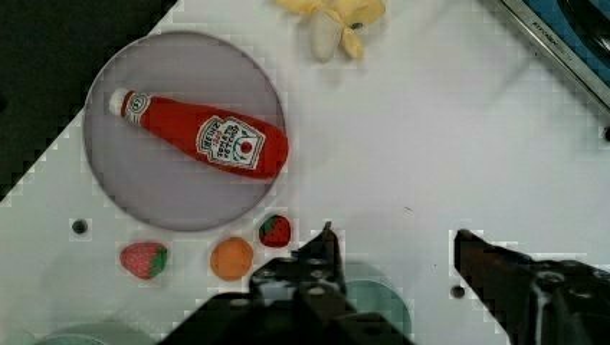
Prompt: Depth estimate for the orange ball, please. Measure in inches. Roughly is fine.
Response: 22 inches

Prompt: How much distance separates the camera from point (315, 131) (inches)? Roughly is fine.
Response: 23 inches

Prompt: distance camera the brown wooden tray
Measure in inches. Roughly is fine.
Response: No brown wooden tray in this image

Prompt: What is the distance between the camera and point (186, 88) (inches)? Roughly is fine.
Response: 22 inches

